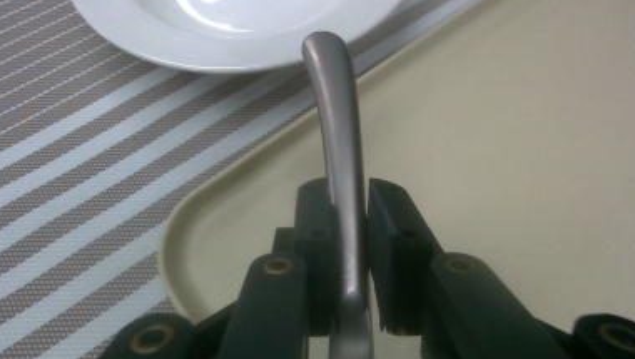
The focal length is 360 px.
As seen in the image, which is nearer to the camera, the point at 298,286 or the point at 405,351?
the point at 298,286

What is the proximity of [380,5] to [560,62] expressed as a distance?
0.12 m

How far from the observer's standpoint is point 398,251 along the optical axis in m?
0.07

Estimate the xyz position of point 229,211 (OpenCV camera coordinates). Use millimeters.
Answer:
(-43, 16, 177)

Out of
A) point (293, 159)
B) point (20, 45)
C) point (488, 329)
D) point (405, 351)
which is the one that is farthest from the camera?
point (20, 45)

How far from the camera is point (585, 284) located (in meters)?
0.17

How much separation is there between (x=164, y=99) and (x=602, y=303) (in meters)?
0.24

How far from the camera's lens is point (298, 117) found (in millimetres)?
203

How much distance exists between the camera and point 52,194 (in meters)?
0.18

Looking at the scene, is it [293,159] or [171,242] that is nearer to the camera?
[171,242]

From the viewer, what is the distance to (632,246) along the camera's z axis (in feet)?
0.57

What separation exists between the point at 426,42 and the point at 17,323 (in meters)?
0.25

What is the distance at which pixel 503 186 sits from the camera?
18.4 centimetres

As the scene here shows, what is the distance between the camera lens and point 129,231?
17.7 centimetres

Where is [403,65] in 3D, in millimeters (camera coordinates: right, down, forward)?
(49, -65, 208)

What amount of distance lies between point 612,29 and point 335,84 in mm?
229

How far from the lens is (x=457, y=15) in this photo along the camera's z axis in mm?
215

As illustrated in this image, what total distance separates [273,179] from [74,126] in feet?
0.39

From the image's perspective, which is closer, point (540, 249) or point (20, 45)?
point (540, 249)

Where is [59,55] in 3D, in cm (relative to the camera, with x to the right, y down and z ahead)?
(-16.0, -7.7, 22.4)

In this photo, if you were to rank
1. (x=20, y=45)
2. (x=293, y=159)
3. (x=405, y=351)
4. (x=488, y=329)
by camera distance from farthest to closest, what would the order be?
1. (x=20, y=45)
2. (x=293, y=159)
3. (x=405, y=351)
4. (x=488, y=329)

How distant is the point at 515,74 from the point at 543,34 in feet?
0.13

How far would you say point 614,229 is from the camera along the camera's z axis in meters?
0.18
